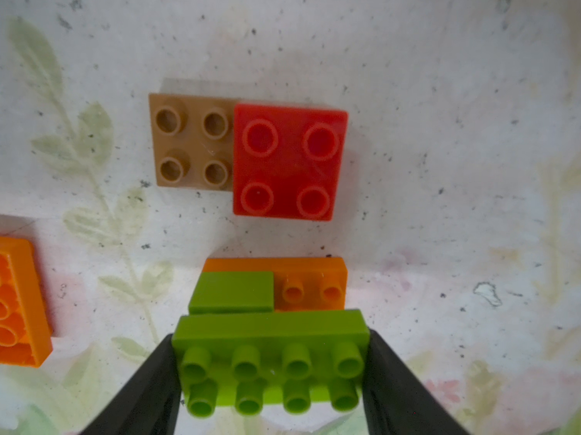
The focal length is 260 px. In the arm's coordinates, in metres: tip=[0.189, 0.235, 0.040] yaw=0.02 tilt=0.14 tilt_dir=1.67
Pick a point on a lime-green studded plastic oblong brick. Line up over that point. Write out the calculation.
Lime-green studded plastic oblong brick: pixel (290, 356)
Where the gripper would land: (269, 346)
Error right in the picture ≈ 0.006 m
Error up in the picture ≈ 0.009 m, after correcting for the viewing angle (in raw pixels, the point is below the landing spot)
Picture right, in the arm's axes = (cos(yaw), sin(yaw)) = (cos(0.02), sin(0.02)) = (1.000, 0.020)
Picture up, in the arm's axes = (-sin(yaw), cos(yaw)) = (-0.020, 1.000)
Move = error right · picture right + error up · picture up = 0.006 · (1.000, 0.020) + 0.009 · (-0.020, 1.000) = (0.006, 0.009) m
Target = tip + move = (0.189, 0.235) + (0.006, 0.009) = (0.195, 0.244) m
Distance to move = √(0.006² + 0.009²) = 0.011 m
Lined up before the move (within 0.02 m)? 0.011 < 0.02, so yes
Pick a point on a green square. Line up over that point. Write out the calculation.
Green square: pixel (239, 291)
Where the gripper would land: (269, 346)
Error right in the picture ≈ -0.013 m
Error up in the picture ≈ 0.014 m
Picture right, in the arm's axes = (cos(yaw), sin(yaw)) = (cos(0.02), sin(0.02)) = (1.000, 0.020)
Picture up, in the arm's axes = (-sin(yaw), cos(yaw)) = (-0.020, 1.000)
Move = error right · picture right + error up · picture up = -0.013 · (1.000, 0.020) + 0.014 · (-0.020, 1.000) = (-0.013, 0.014) m
Target = tip + move = (0.189, 0.235) + (-0.013, 0.014) = (0.176, 0.249) m
Distance to move = √((-0.013)² + 0.014²) = 0.019 m
Lined up before the move (within 0.02 m)? 0.019 < 0.02, so yes
